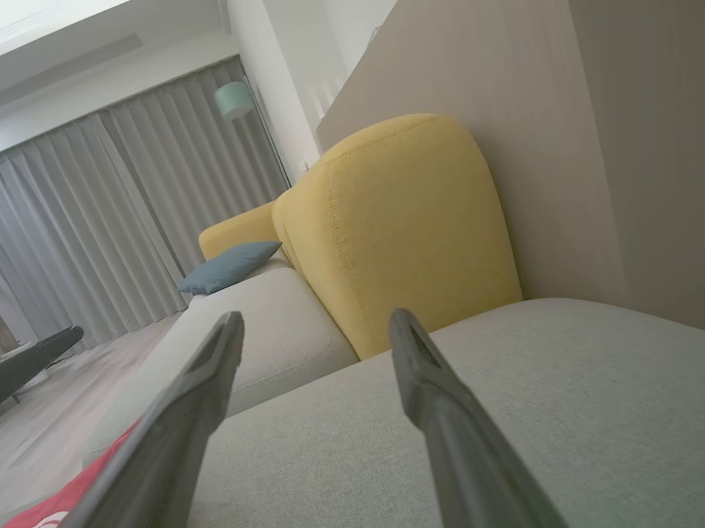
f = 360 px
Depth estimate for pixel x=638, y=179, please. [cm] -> 47.3 cm
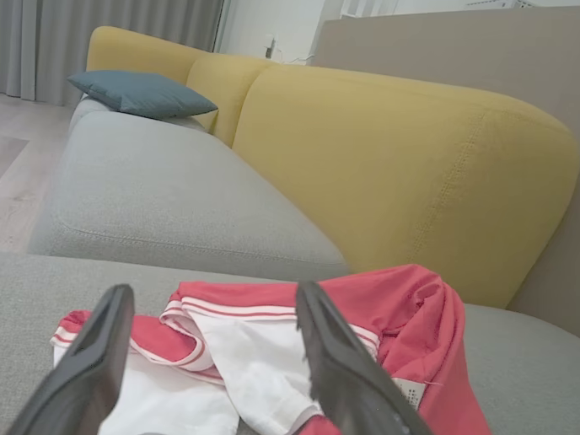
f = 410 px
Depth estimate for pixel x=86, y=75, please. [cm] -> 170.7 cm
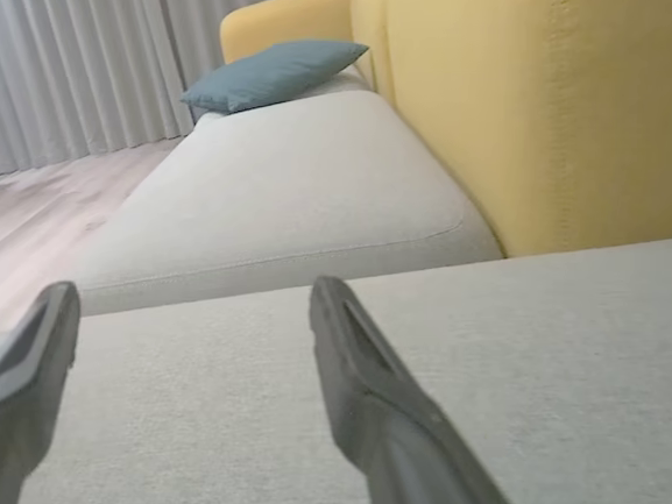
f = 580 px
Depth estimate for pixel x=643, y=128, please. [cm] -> 56.6 cm
